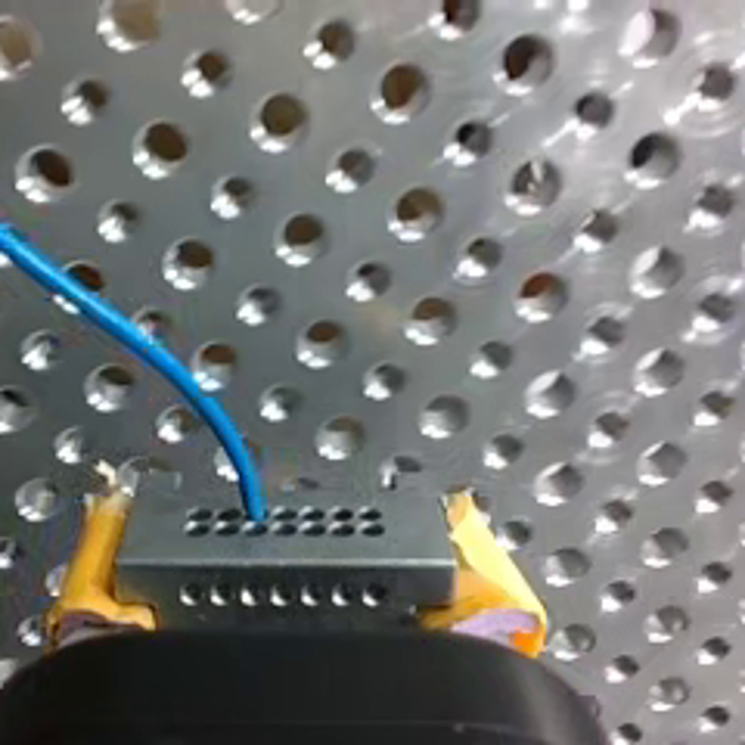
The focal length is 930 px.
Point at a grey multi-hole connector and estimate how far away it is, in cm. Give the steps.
Pixel: (346, 563)
Endpoints: (119, 555), (451, 555)
Apparent size = 451 - 119 = 332 px
True size ~ 4.1 cm
Depth = focal length * true size / apparent size = 930 * 4.1 / 332 = 11.5 cm
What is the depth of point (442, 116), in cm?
15.5
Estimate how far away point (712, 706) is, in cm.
21.2
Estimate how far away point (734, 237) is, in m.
0.166
